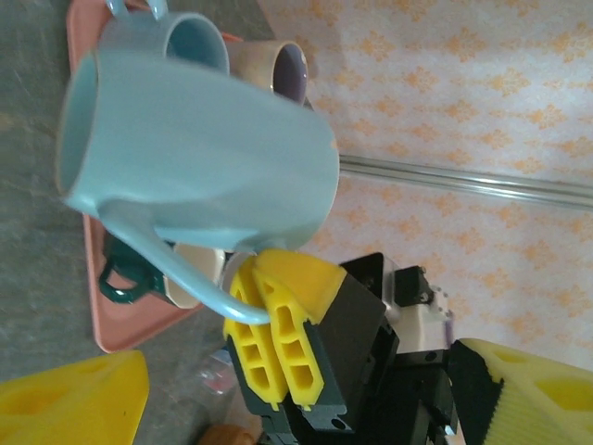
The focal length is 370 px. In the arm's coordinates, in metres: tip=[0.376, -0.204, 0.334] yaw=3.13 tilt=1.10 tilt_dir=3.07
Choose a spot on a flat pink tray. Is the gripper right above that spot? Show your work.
Flat pink tray: at (111, 315)
Spot straight below the gripper: left of the image
Gap right in the image: about 0.121 m
Gap up in the image: about -0.215 m
Image right, in the arm's axes = (cos(yaw), sin(yaw)) = (cos(3.13), sin(3.13)) = (-1.000, 0.012)
Image up, in the arm's axes = (-sin(yaw), cos(yaw)) = (-0.012, -1.000)
Move = gap right * image right + gap up * image up = 0.121 * (-1.000, 0.012) + (-0.215) * (-0.012, -1.000) = (-0.118, 0.216) m
New position = tip + move = (0.376, -0.204) + (-0.118, 0.216) = (0.258, 0.012) m
Length of the move = sqrt((-0.118)^2 + 0.216^2) = 0.246 m
Lined up (within 0.02 m)? 0.246 >= 0.02, so no
